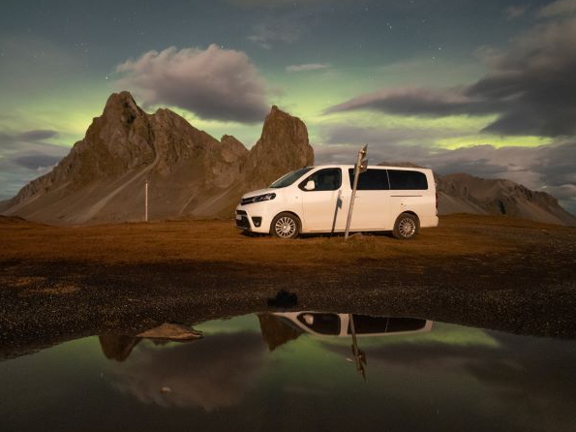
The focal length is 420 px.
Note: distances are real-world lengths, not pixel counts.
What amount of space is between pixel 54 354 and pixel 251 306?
2.65 metres

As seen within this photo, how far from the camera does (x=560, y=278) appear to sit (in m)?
8.38

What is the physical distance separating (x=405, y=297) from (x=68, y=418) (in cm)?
500

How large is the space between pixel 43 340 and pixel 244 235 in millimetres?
10522

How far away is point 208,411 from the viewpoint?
2.82m

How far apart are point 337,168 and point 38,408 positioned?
11.0 m

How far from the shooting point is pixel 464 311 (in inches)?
229

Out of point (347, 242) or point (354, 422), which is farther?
point (347, 242)

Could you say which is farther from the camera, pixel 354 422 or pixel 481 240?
pixel 481 240

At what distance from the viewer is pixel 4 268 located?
26.5 feet

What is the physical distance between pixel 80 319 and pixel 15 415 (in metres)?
2.29

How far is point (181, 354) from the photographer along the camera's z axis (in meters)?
3.88

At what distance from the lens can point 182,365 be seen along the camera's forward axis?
141 inches

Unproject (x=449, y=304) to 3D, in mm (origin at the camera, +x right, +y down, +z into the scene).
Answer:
(2255, 1277, 6150)

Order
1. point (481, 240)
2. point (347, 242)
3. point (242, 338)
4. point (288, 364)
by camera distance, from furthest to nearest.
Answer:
point (481, 240) > point (347, 242) > point (242, 338) > point (288, 364)

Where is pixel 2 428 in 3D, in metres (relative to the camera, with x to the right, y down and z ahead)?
(-1.81, 1.35, 2.44)

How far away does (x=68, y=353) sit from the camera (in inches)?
149

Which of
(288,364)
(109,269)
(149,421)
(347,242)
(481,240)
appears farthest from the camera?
(481,240)

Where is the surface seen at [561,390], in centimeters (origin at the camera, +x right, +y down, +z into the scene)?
(211, 138, 345)

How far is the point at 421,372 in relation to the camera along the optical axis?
367 cm

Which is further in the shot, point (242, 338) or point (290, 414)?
point (242, 338)

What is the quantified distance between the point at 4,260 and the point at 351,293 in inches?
318

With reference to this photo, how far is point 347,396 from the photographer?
3.10m
